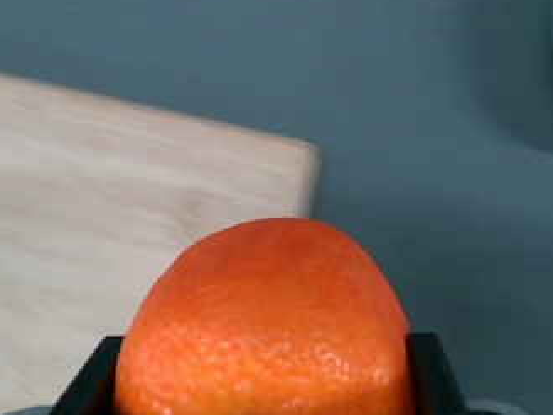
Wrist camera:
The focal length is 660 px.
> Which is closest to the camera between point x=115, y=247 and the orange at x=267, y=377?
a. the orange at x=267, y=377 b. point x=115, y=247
a
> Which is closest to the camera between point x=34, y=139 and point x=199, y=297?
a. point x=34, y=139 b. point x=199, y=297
b
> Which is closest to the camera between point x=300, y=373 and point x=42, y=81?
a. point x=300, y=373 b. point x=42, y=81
a
